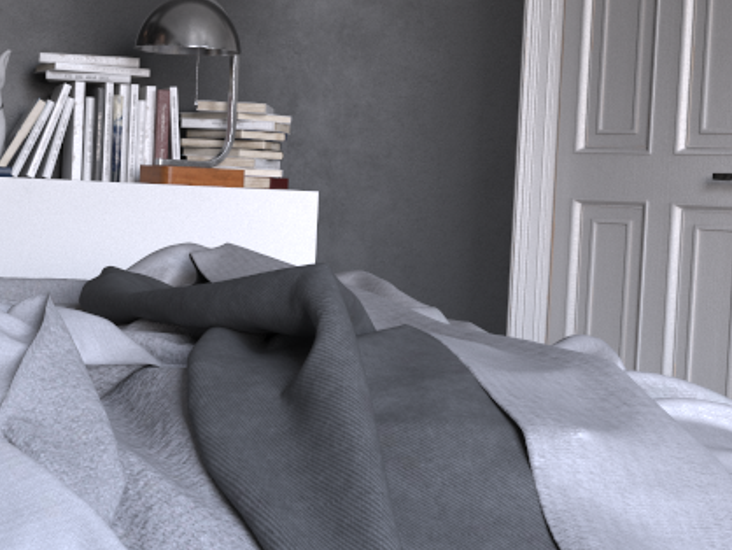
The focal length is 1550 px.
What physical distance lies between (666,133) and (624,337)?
0.71 meters

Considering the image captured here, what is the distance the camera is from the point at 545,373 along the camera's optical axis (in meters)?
1.73

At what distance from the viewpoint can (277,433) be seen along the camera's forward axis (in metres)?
1.47

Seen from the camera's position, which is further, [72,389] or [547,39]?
[547,39]

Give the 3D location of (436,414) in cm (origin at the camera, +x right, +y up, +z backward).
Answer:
(7, -14, -153)

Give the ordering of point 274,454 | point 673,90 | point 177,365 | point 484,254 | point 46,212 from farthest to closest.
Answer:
point 484,254 > point 673,90 > point 46,212 > point 177,365 > point 274,454

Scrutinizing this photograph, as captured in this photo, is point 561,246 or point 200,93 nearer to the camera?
point 200,93

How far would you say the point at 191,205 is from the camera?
4575 mm

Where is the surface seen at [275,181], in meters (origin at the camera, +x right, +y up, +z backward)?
(-0.29, 0.30, -4.93)

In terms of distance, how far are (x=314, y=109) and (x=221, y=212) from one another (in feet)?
2.90

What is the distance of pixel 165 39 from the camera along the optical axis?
177 inches

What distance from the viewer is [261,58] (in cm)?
529

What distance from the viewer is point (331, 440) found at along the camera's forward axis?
1.42 m

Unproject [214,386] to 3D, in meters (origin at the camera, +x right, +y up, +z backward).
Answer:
(-0.15, -0.11, -1.55)

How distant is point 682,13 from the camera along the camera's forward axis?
16.9ft

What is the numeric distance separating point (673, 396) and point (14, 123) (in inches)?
140

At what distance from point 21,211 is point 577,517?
3.25 metres

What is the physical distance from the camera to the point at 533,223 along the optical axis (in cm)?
565

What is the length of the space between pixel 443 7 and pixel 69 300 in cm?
305

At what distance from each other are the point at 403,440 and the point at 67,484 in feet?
1.07

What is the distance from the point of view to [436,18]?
216 inches

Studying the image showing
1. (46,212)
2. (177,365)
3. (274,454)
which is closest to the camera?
(274,454)

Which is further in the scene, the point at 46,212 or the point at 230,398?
the point at 46,212
